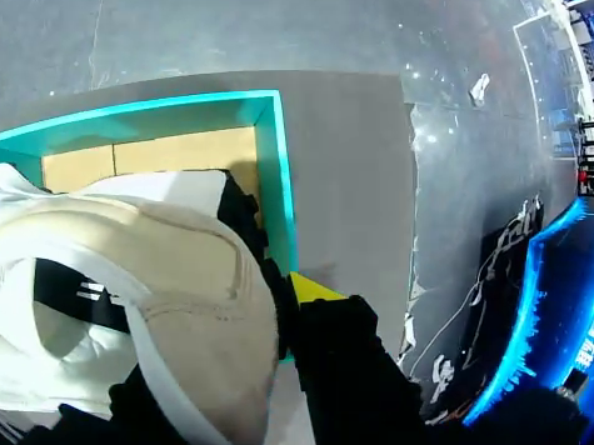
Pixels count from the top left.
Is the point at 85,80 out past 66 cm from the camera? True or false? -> True.
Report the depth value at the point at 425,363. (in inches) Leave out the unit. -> 69.3
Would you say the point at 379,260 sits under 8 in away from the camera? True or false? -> False.
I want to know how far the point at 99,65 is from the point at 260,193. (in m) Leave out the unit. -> 1.207
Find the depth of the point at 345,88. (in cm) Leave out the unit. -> 39.3
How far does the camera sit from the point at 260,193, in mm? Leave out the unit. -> 375
